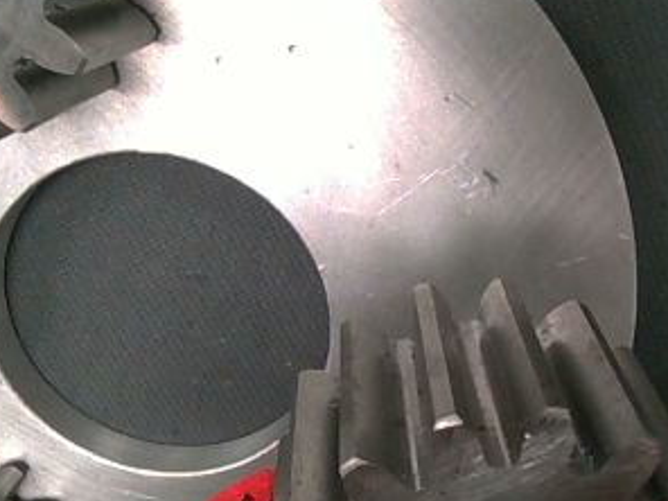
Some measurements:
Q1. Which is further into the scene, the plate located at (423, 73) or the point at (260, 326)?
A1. The point at (260, 326).

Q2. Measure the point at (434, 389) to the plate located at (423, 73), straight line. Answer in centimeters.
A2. 5.4 centimeters.

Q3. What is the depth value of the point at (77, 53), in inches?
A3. 3.7 inches.

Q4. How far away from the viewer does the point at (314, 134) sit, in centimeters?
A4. 12.0 centimeters.

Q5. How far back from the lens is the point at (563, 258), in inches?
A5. 4.9 inches.

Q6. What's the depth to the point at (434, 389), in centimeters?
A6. 7.6 centimeters.

